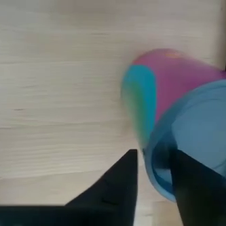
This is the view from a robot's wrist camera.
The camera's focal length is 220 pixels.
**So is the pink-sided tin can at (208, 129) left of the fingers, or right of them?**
Right

